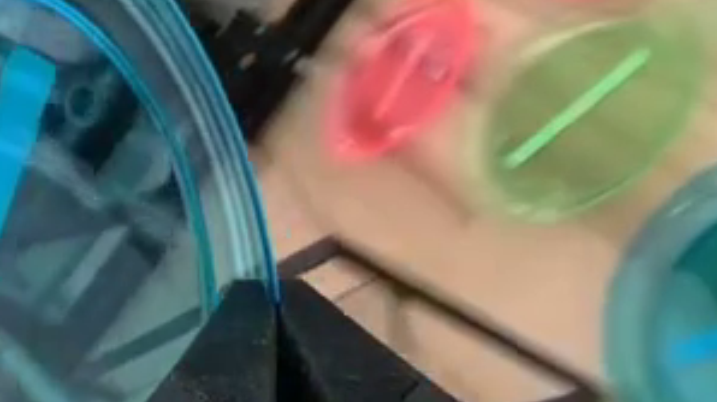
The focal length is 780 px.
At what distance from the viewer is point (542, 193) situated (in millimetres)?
490

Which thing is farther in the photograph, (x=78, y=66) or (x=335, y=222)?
(x=335, y=222)

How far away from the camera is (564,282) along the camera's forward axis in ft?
1.477

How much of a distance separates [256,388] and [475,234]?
0.446 meters

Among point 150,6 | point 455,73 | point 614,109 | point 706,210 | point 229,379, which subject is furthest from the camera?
point 455,73

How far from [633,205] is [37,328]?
14.34 inches

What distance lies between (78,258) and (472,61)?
1.613 ft

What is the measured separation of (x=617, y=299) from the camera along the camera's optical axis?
0.422 meters

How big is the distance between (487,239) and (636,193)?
9.3cm

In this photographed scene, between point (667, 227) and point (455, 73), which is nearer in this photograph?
point (667, 227)

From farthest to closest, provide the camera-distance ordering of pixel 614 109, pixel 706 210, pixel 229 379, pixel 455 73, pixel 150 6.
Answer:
pixel 455 73 > pixel 614 109 > pixel 706 210 > pixel 150 6 > pixel 229 379

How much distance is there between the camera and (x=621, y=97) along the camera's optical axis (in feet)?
1.587

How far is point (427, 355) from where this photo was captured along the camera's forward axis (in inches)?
19.42

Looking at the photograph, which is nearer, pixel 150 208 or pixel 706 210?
pixel 150 208

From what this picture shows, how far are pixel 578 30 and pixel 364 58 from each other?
221mm

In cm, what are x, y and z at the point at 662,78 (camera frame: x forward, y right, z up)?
(47.0, 16.5, 6.9)

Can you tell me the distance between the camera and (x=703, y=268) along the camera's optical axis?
1.311 feet

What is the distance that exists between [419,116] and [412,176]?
5.4 cm

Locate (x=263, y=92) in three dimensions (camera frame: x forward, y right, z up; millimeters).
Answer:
(785, -98, 110)

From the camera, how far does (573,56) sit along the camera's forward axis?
526 mm

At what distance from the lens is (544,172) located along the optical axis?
49.7cm

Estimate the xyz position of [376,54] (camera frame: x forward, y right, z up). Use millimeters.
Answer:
(698, 13, 129)

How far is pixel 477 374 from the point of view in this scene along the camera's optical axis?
459mm
